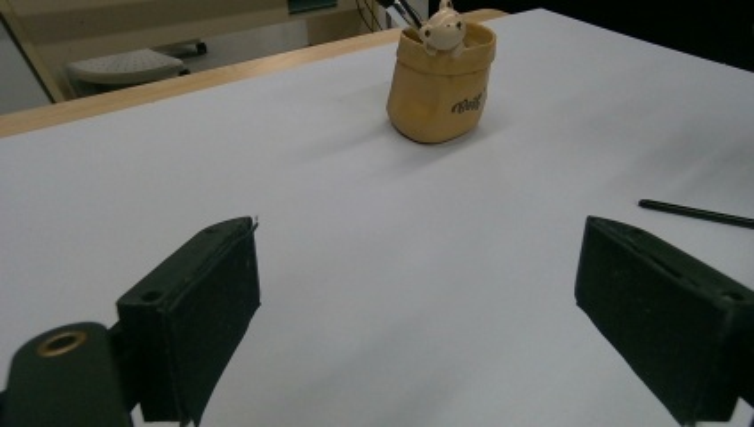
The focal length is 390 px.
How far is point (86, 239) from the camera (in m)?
0.238
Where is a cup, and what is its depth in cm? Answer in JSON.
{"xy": [440, 84], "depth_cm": 29.0}
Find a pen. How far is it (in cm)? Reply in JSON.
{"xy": [694, 214], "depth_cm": 26.5}
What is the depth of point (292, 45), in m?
2.158
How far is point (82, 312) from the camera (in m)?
0.200
